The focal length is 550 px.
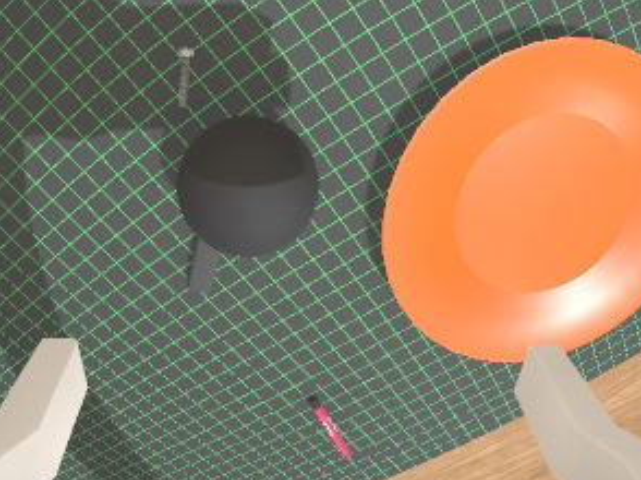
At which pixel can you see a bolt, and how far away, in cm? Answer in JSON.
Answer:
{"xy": [184, 73], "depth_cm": 25.1}

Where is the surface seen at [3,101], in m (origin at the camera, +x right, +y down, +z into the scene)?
(-0.163, -0.078, 0.248)

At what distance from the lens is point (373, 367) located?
1.207 ft

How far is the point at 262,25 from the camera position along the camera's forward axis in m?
0.248

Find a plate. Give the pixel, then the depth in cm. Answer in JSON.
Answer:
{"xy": [541, 199], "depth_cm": 30.6}

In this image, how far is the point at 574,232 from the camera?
319 mm

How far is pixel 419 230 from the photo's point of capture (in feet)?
0.981

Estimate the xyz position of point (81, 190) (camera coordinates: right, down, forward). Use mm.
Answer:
(-130, -30, 280)

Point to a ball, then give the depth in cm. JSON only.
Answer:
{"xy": [247, 186], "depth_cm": 22.1}

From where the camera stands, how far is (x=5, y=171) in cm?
26.8

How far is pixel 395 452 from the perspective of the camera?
42.2cm

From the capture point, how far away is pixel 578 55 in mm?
248

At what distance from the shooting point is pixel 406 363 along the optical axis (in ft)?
1.209

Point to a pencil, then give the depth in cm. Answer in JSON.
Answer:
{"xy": [330, 426], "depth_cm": 38.6}

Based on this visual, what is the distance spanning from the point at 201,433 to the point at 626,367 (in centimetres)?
172.2

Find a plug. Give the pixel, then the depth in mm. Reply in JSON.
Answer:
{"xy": [203, 267], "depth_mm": 302}
